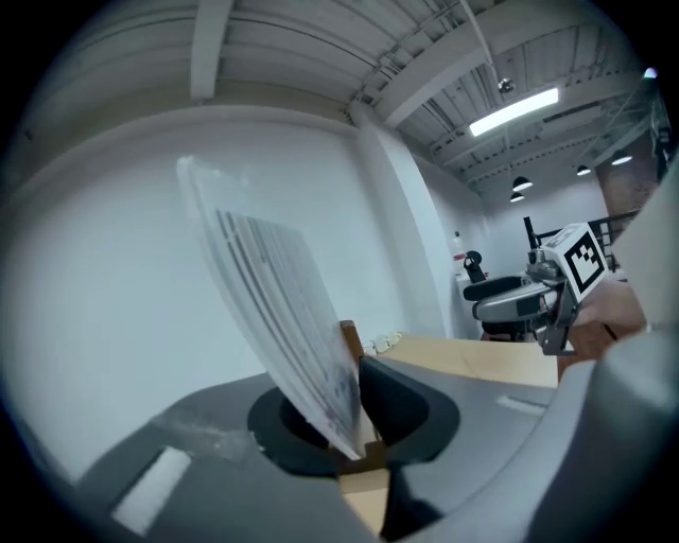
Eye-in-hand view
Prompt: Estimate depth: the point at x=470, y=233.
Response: 105.7 in.

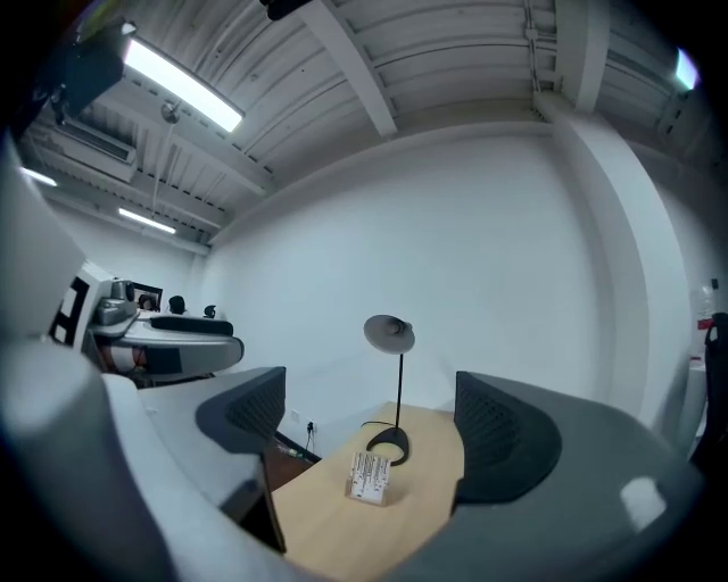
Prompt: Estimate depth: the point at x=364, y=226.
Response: 46.1 in.

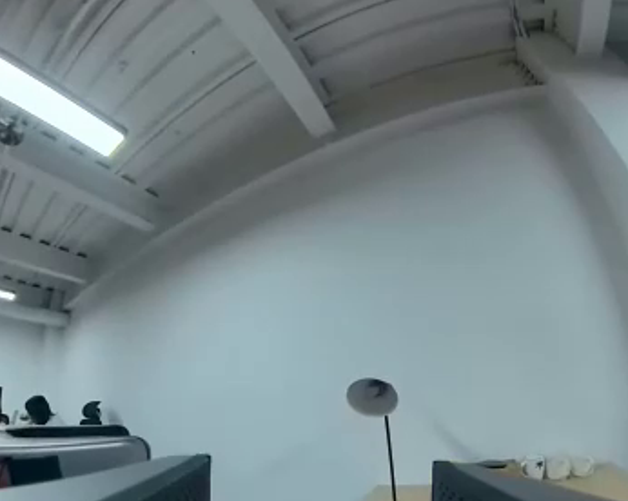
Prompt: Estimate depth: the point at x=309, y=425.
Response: 45.0 in.

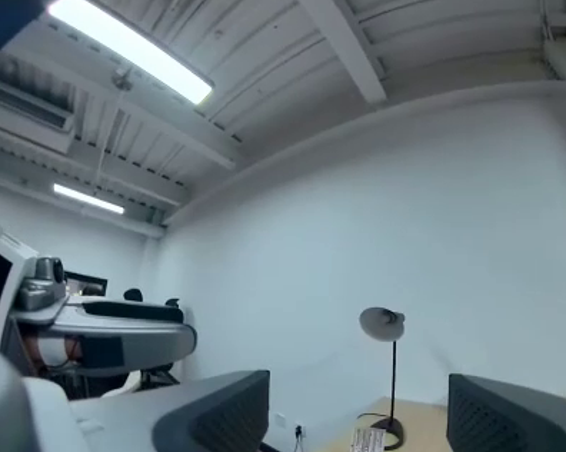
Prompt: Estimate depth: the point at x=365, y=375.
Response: 36.3 in.

